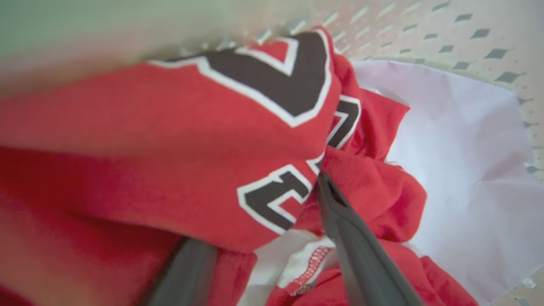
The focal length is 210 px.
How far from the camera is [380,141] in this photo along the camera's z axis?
11.7cm
